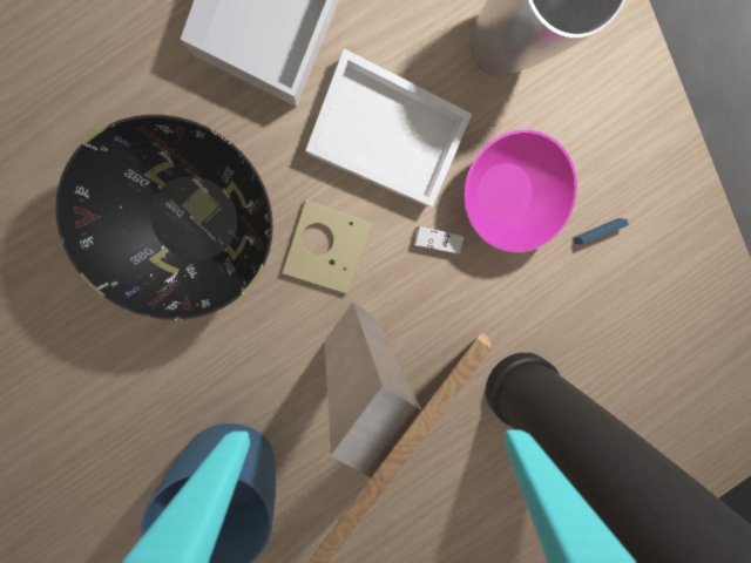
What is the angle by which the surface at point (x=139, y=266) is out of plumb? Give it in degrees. 36
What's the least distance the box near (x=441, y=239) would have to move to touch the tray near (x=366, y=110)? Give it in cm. 2
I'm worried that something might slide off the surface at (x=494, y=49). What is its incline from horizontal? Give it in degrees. 85
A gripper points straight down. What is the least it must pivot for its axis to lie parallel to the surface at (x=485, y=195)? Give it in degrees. 88
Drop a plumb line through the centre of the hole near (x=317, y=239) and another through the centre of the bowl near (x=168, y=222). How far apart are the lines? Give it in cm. 12
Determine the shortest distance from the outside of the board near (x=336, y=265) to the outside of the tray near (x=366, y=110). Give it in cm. 4
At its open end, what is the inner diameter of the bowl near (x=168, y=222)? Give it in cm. 16
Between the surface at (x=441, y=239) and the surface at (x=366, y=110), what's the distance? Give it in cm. 15
